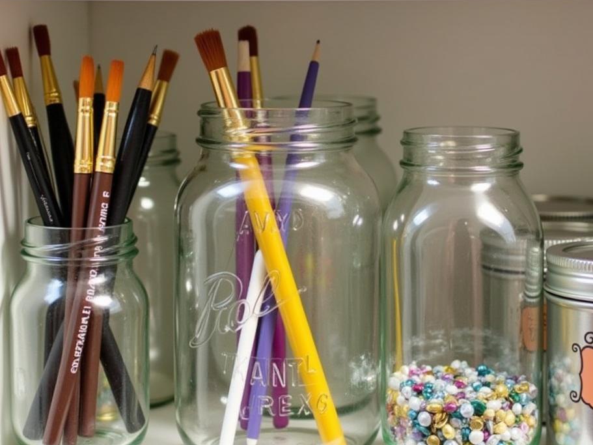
how much further is the silver tin lid seen at (575, 209) than the pile of beads seen at (461, 414) from the cam
12.6 centimeters.
Can you tell how far pixel (419, 329) is from the camera?
81.1 centimeters.
How far away from the viewer does the white pencil seen at (243, 354) sit?
78.2 centimeters.
Camera-to-clear glass mason jar seen at (255, 328) range?
78.1 centimeters.
